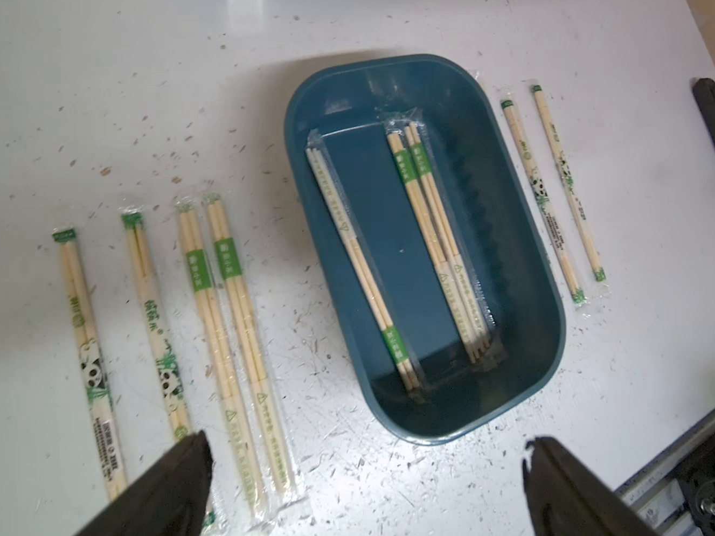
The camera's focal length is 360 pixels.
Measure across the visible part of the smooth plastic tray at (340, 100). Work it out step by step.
Physical size: about 24.3 cm
Opposite edges: (370, 61), (485, 422)
Size in pixels = sqrt((485 - 370)^2 + (422 - 61)^2) = 379 px
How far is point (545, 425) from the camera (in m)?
0.319
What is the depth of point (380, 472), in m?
0.272
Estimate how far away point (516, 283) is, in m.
0.297
